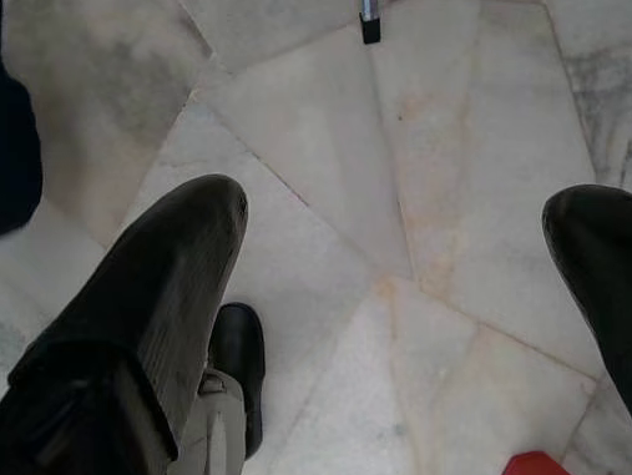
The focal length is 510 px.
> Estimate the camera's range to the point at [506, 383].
641 mm
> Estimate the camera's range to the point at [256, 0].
646 mm
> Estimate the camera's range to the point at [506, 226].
638 mm
